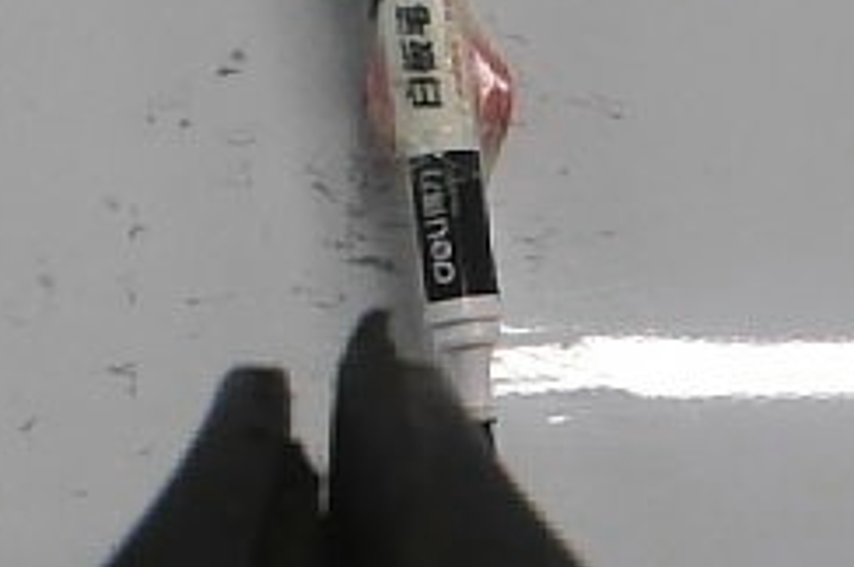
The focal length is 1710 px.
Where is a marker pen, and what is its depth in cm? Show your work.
Pixel: (435, 71)
Edge pixels: (371, 99), (510, 81)
Span in the image = √((510 − 371)² + (99 − 81)²) = 140 px
Physical span ≈ 2.9 cm
Distance from the camera = focal length × physical span ÷ span in the image = 1710 × 2.9 ÷ 140 = 35.4 cm
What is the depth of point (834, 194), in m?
0.348
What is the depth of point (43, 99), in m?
0.352
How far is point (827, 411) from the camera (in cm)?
33.9
